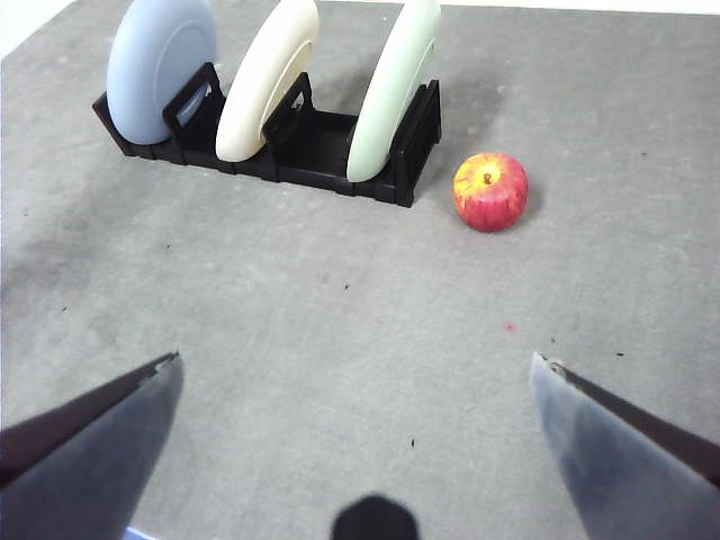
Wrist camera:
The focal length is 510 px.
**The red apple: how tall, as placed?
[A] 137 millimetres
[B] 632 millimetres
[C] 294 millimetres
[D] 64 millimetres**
D

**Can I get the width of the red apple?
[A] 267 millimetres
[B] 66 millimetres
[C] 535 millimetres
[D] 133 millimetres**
B

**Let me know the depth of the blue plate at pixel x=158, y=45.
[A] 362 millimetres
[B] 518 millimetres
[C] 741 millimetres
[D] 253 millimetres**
B

